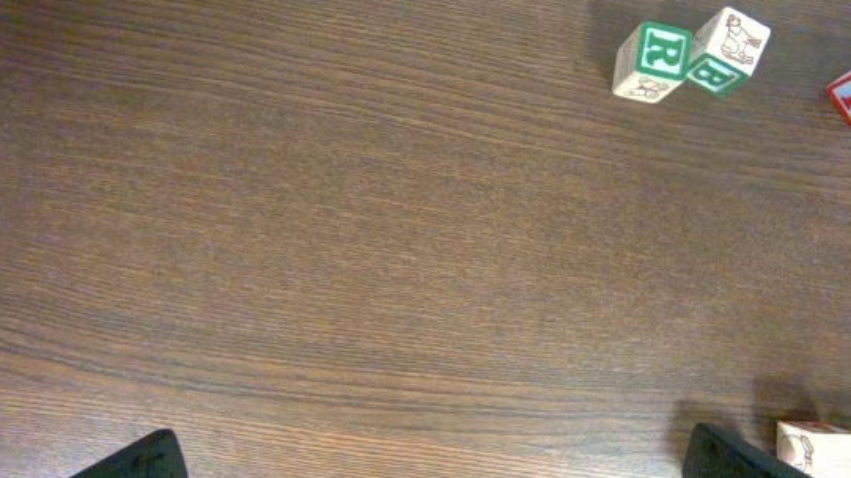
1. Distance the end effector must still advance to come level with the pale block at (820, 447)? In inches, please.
5.2
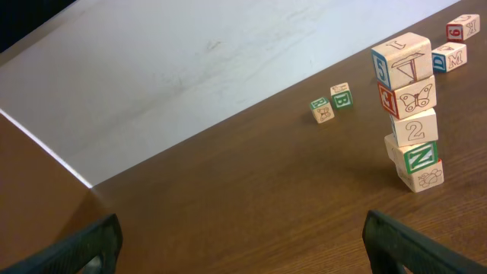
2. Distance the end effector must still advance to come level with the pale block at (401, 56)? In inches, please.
4.7
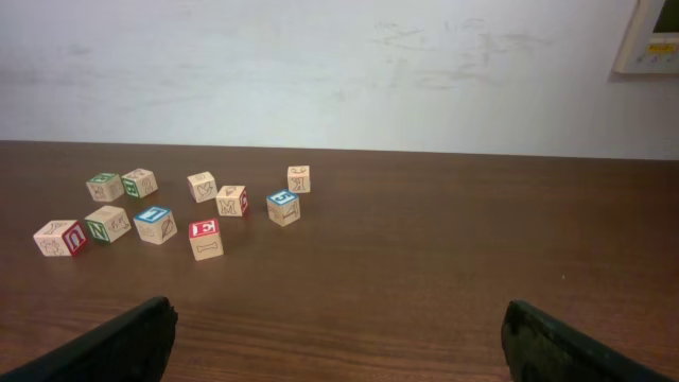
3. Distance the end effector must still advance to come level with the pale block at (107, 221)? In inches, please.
10.6
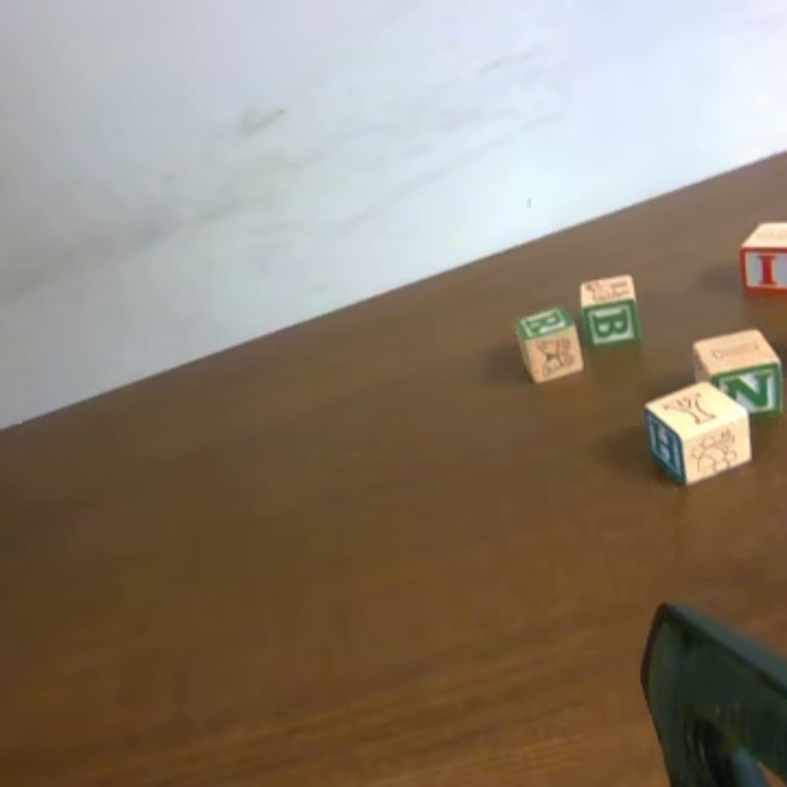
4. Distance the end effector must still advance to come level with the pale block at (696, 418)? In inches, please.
8.0
